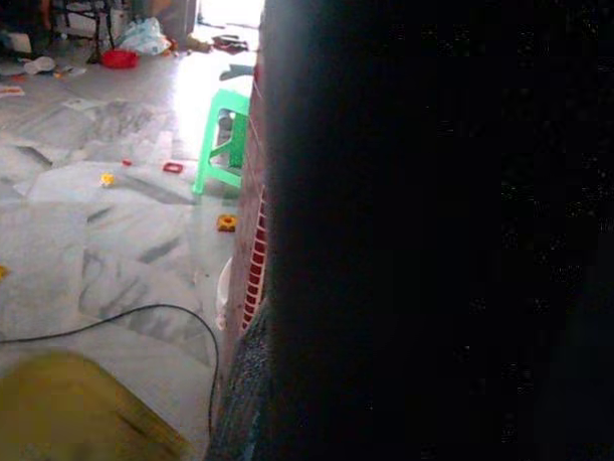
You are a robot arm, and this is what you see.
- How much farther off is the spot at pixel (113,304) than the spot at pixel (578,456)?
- 0.972 m
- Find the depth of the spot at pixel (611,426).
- 0.066 m
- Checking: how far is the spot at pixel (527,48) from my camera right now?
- 0.049 m
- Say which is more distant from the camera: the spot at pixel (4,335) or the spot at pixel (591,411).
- the spot at pixel (4,335)
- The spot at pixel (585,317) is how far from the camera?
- 0.059 m
